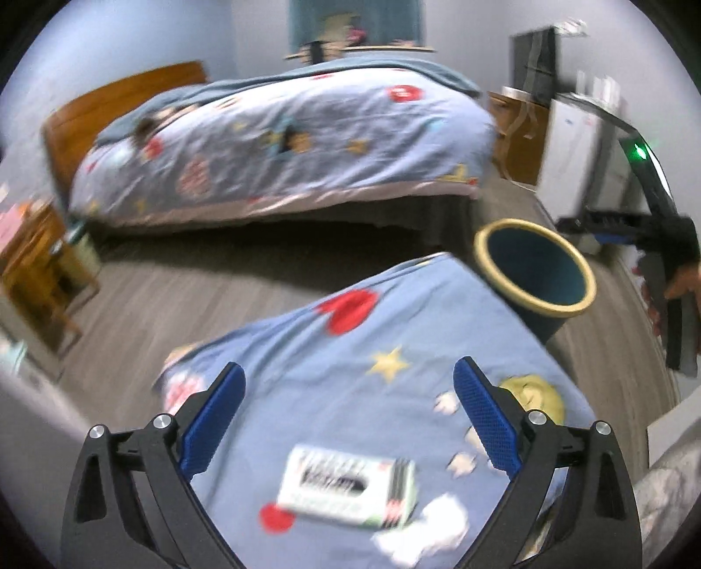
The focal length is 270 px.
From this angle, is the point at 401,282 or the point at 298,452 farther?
the point at 401,282

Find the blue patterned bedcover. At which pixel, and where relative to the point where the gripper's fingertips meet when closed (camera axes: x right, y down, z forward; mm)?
(351, 350), offset (1, 46, 217)

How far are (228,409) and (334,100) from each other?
0.67 meters

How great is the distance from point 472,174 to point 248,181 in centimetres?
56.5

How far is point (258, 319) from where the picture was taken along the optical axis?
69.9 centimetres

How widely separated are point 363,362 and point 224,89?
1.19 meters

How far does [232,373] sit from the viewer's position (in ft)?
0.33

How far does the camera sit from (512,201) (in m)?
1.11

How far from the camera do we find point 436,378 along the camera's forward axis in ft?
1.02

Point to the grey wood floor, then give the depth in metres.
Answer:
[175,298], 0.776 metres

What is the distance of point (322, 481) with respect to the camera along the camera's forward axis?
0.22 metres

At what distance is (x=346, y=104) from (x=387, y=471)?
0.69m

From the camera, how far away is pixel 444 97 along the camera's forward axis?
463 mm

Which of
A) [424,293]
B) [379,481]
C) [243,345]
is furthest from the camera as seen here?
[424,293]

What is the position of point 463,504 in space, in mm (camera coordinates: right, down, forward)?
(118, 225, 196)

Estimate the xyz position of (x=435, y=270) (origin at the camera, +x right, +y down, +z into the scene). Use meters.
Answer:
(0.142, -0.032, 0.438)

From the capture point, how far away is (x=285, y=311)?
2.334 feet

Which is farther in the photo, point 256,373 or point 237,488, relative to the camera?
point 256,373

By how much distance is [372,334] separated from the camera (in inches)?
14.31
